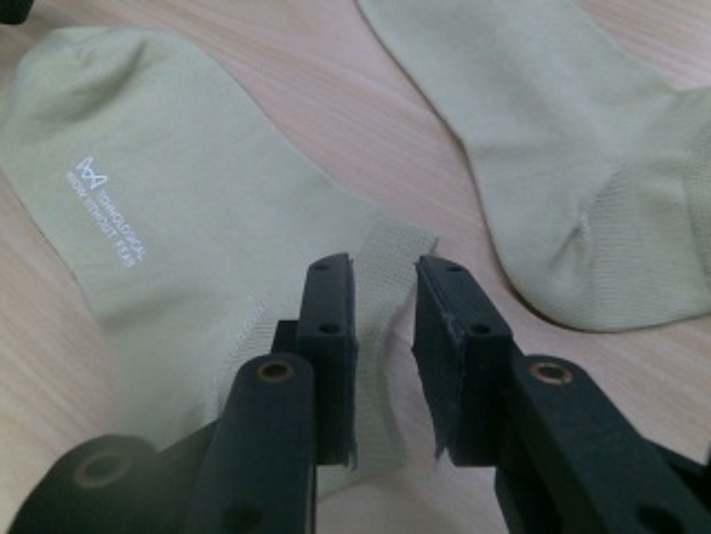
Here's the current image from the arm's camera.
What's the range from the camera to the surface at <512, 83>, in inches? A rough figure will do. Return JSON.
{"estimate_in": 7}
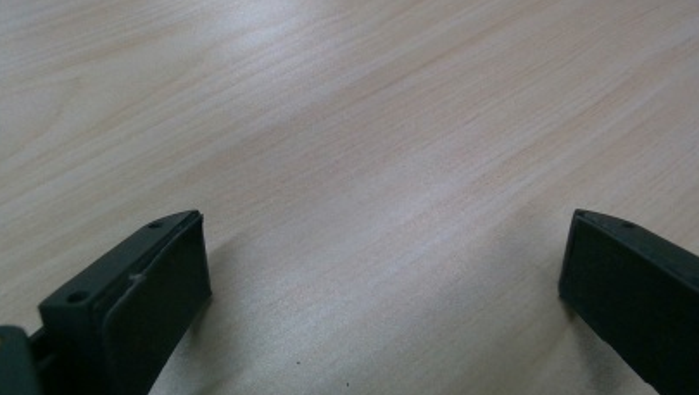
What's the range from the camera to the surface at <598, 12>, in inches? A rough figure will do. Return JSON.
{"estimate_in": 6}
